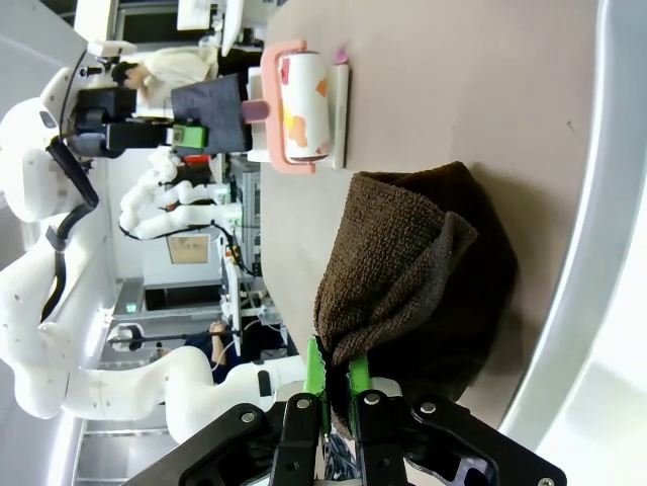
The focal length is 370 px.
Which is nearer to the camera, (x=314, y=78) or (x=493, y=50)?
(x=493, y=50)

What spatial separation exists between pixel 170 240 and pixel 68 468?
2317mm

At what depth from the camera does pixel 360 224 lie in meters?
0.133

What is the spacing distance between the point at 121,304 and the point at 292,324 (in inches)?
205.84

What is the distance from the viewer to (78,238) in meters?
3.802

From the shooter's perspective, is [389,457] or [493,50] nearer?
[389,457]

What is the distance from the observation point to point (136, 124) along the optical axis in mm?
363

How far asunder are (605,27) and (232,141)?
35.7 cm

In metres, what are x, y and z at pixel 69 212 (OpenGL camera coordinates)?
(-0.366, 0.054, -0.443)

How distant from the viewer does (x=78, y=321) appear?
353.2 centimetres

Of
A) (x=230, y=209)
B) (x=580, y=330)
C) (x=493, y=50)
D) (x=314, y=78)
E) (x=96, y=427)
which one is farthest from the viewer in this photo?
(x=96, y=427)

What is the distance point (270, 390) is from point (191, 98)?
22.92 inches

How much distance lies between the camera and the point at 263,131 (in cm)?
39.3

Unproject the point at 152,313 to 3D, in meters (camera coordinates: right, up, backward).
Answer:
(-2.423, -0.901, -4.795)

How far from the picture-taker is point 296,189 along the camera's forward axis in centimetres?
55.3

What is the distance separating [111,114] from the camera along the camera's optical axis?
366 mm

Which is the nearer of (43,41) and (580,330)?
(580,330)

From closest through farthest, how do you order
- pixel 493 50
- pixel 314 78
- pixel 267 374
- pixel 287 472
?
1. pixel 287 472
2. pixel 493 50
3. pixel 314 78
4. pixel 267 374

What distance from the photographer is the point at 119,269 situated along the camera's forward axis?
205.72 inches

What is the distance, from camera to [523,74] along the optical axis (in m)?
0.154

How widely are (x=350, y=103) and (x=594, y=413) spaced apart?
33.4 centimetres

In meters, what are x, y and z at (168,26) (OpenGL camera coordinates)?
(-2.372, 3.396, -4.582)

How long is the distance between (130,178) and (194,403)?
513.8cm
